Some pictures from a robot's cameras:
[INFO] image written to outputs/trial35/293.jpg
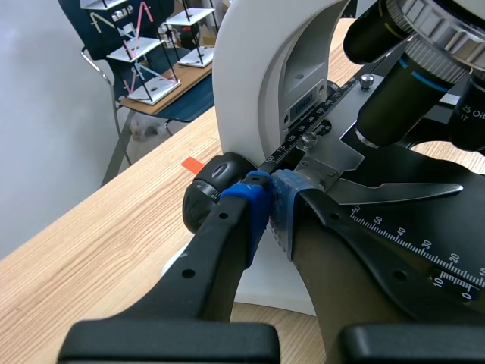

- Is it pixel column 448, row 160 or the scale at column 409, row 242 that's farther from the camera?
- Pixel column 448, row 160
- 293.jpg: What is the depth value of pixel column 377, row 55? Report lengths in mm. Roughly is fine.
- 144 mm
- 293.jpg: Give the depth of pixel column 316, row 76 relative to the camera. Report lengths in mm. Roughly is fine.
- 192 mm
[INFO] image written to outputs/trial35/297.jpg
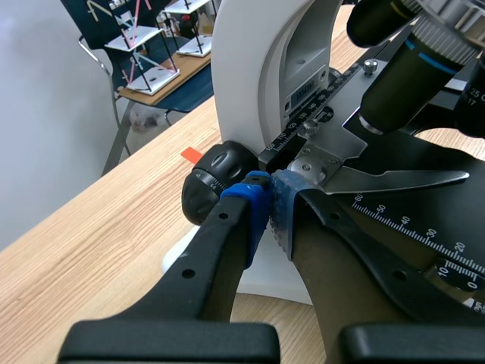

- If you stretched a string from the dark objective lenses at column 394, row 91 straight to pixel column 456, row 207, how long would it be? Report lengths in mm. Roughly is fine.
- 53 mm
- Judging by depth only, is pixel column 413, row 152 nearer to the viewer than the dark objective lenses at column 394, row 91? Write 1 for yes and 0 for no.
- 0
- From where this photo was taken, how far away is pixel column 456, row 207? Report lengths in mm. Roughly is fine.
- 118 mm
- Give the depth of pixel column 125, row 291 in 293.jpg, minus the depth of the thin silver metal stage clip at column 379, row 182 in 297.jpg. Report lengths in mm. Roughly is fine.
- 194 mm
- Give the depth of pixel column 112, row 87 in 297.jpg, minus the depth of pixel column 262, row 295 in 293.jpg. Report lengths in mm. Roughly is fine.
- 928 mm
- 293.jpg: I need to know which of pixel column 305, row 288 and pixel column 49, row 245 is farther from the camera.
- Pixel column 49, row 245
